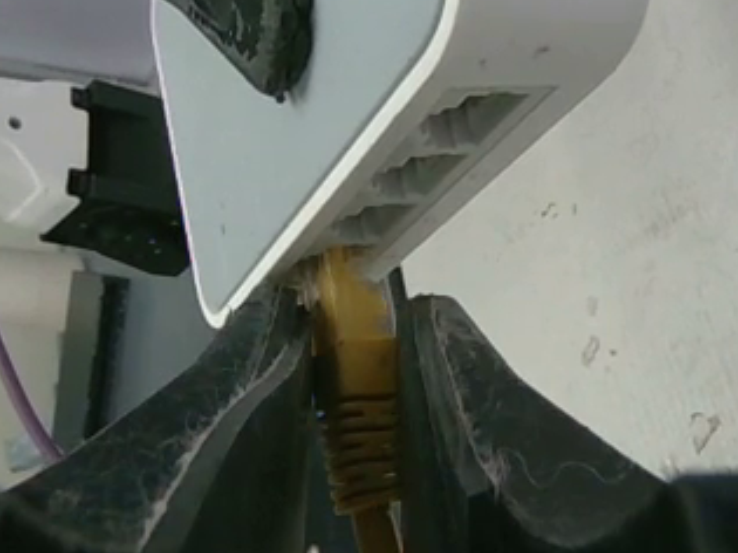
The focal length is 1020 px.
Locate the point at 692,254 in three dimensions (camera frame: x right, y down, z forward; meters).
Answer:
(0.110, -0.008, 0.345)

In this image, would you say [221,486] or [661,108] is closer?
[221,486]

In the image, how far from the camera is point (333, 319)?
0.135 meters

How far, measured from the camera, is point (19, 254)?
3.139 feet

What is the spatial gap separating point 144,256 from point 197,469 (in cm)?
48.0

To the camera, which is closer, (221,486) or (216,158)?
(221,486)

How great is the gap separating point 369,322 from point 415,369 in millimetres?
22

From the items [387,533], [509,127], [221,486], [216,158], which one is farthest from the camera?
[216,158]

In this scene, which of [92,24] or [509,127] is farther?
[92,24]

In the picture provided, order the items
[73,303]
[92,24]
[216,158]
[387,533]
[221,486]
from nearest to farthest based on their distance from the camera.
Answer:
1. [221,486]
2. [387,533]
3. [216,158]
4. [92,24]
5. [73,303]

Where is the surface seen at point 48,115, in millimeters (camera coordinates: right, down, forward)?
(-158, -79, 496)

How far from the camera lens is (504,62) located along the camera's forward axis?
0.323 ft

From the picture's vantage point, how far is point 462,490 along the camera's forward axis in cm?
7.9

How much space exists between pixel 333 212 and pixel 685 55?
0.875 ft

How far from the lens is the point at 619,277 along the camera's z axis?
37.6 centimetres

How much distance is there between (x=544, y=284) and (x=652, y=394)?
7.2 cm

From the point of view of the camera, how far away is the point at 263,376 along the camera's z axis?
10.7cm

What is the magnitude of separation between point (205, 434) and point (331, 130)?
0.139ft

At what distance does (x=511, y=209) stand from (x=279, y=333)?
324 millimetres

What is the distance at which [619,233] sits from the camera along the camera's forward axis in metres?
0.377

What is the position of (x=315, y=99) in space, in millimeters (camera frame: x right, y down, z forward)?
(-6, -21, 122)

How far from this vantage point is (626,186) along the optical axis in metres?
0.376

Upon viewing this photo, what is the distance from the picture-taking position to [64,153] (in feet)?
1.627
